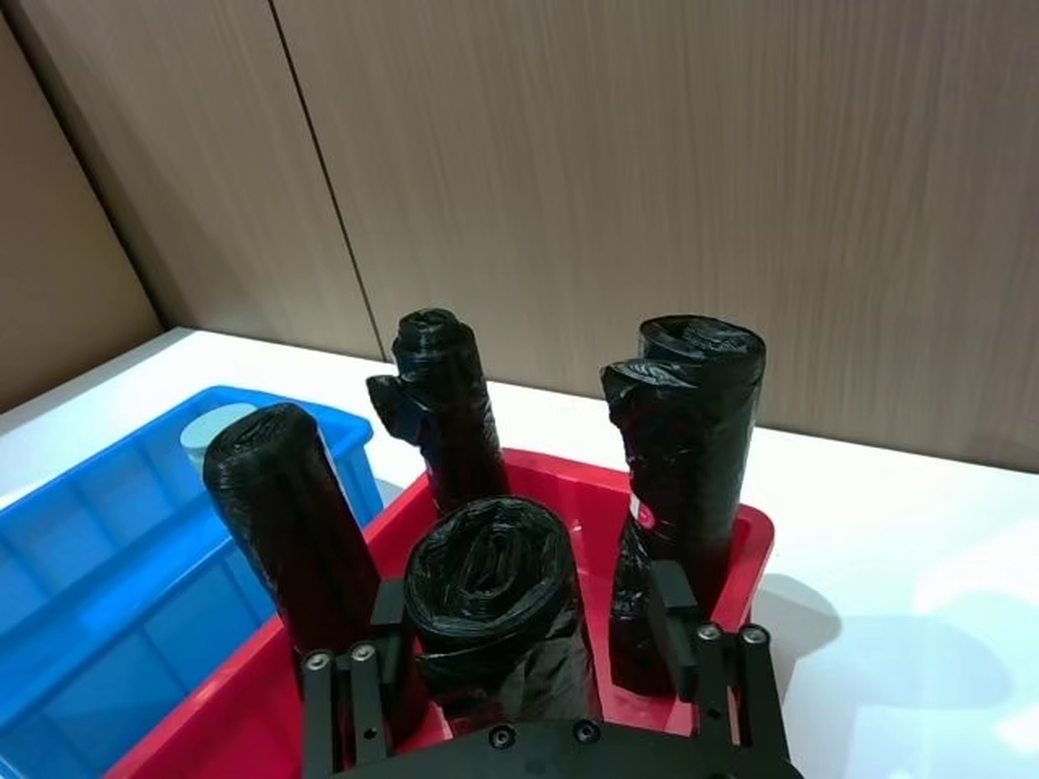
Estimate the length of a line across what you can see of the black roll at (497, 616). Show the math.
Actual size ~ 4.0 cm
Edge pixels: (418, 632), (580, 601)
Size in the image = sqrt((580 - 418)**2 + (632 - 601)**2) = 165 px
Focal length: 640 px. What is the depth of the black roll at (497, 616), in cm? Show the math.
Distance from the camera = focal length * actual size / size in the image = 640 * 4.0 / 165 = 15.5 cm
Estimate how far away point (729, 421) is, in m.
0.228
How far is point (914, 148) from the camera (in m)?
0.323
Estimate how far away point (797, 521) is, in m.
0.374
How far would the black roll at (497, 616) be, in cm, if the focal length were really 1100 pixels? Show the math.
Distance from the camera = focal length * actual size / size in the image = 1100 * 4.0 / 165 = 26.7 cm
